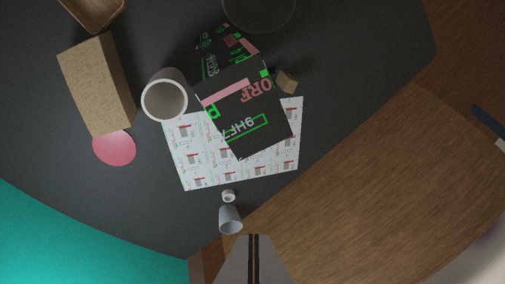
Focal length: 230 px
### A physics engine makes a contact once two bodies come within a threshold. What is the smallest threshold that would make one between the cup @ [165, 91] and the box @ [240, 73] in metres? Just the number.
0.04

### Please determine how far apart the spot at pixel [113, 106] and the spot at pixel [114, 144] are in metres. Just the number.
0.13

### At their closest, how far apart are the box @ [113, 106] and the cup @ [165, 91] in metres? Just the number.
0.05

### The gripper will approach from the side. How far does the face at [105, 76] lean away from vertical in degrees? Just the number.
90

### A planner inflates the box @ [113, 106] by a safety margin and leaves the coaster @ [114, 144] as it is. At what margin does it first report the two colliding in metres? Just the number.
0.01

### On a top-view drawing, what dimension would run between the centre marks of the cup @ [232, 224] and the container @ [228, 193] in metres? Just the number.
0.07

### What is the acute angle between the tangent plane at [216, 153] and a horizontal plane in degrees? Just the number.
0

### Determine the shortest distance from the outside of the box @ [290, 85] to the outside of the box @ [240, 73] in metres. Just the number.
0.06

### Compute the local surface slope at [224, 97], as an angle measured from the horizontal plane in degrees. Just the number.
0

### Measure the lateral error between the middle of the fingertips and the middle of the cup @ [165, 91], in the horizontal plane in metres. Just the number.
0.08

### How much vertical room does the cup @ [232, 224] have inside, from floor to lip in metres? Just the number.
0.06

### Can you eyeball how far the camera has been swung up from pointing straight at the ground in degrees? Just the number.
37

